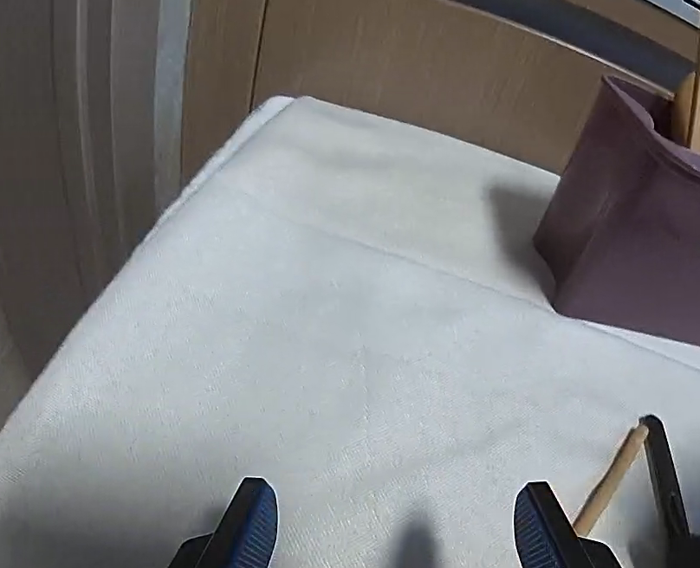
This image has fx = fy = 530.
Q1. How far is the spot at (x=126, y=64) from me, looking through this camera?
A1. about 299 millimeters

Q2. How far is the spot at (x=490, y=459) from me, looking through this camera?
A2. about 179 millimeters

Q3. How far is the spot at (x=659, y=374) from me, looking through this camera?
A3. about 232 millimeters

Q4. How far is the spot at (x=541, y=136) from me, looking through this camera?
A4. about 370 millimeters

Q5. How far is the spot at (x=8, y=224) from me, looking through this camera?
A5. about 374 millimeters

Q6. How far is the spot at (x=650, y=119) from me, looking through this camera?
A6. about 191 millimeters

